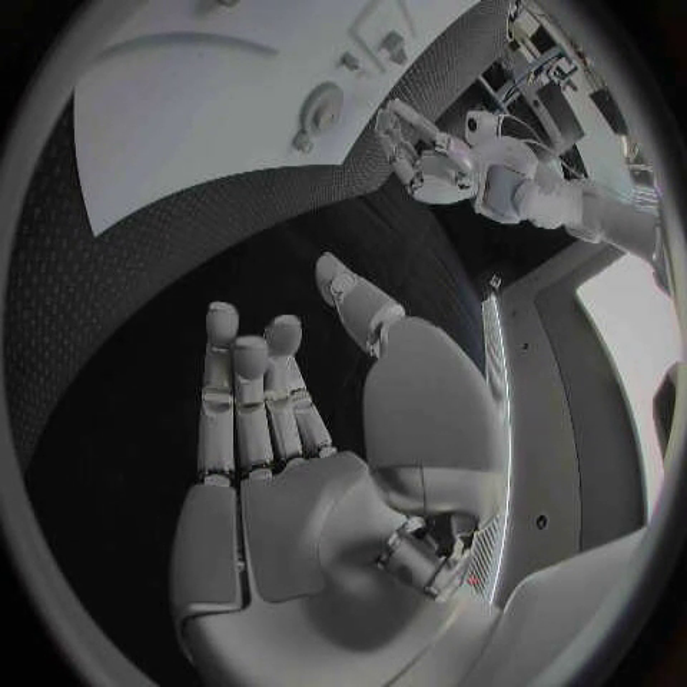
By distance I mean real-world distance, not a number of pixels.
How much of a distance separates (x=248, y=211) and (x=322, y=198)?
238 millimetres

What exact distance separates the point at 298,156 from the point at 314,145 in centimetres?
2.8

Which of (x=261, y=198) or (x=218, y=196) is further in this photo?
(x=261, y=198)

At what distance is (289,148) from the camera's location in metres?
0.197

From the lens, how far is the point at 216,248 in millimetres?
241

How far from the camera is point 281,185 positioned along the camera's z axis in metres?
0.262

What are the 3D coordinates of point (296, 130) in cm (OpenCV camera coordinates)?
(-5.2, -21.1, 17.9)

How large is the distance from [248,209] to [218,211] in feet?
0.189

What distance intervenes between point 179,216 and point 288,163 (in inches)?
6.14

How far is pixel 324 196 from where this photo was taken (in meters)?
0.417

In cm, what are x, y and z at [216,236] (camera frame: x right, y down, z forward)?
(-17.3, -12.1, 22.4)

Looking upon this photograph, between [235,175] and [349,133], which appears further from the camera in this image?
[349,133]

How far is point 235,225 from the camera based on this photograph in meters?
0.242

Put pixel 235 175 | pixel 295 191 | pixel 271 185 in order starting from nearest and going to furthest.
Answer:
1. pixel 235 175
2. pixel 271 185
3. pixel 295 191

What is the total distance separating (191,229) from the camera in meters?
0.174

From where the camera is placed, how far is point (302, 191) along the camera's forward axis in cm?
32.5

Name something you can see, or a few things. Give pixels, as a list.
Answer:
- disc (318, 108)
- board (171, 130)

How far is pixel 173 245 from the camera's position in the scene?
164 mm
